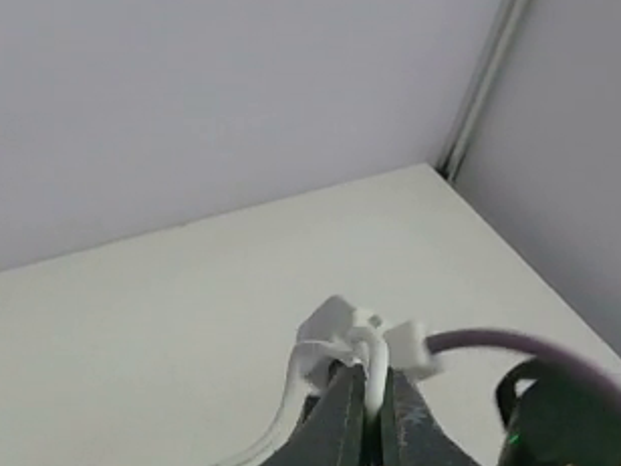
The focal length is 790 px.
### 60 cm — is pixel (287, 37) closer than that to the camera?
No

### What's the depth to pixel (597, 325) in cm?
Close to 106.6 cm.

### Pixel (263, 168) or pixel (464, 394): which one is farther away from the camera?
Pixel (263, 168).

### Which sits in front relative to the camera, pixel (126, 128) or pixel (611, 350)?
Pixel (126, 128).

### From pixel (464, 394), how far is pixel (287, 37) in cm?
Looks like 43.8 cm.

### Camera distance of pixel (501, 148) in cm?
About 114.2 cm from the camera.

